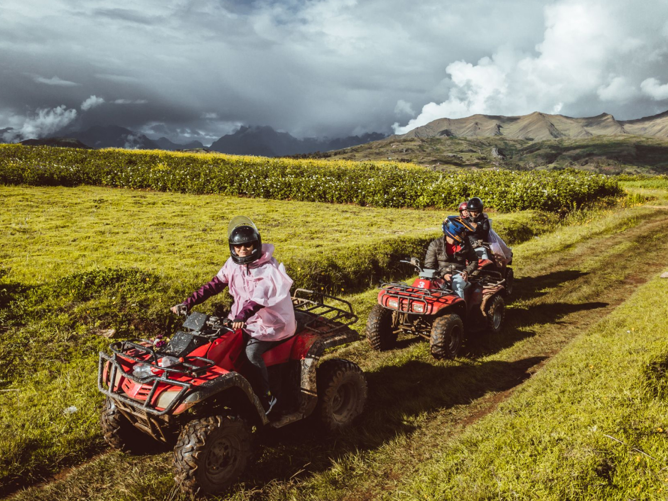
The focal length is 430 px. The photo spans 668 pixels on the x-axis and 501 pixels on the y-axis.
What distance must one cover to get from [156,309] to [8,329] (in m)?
2.11

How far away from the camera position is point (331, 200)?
25.1 m

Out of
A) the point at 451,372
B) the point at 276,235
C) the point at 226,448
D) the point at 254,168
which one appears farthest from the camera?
the point at 254,168

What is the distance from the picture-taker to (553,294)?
999 cm

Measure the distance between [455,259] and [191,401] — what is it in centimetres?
595

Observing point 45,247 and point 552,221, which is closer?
point 45,247

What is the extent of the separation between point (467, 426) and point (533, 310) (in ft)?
16.6

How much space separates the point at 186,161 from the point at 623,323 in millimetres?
32361

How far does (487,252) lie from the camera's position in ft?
29.4

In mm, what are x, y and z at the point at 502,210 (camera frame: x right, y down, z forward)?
(8411, -2019, 21641)

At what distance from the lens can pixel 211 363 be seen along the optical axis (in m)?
3.61

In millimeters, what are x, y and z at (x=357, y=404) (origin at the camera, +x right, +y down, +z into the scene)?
(261, 1753, 4877)

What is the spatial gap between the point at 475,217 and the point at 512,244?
762 cm

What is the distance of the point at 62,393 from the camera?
5151mm

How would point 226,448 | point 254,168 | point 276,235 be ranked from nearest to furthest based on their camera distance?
point 226,448
point 276,235
point 254,168

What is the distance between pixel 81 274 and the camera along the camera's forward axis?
8.03 m

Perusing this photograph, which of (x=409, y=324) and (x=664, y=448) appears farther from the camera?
(x=409, y=324)

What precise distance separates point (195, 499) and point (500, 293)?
259 inches

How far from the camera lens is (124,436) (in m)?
4.01

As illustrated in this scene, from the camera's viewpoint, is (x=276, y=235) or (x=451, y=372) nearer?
(x=451, y=372)

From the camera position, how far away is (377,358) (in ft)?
21.7

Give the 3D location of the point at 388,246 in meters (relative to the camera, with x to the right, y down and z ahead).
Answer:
(1.60, -0.11, 12.61)

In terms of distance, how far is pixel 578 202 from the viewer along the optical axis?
74.3ft
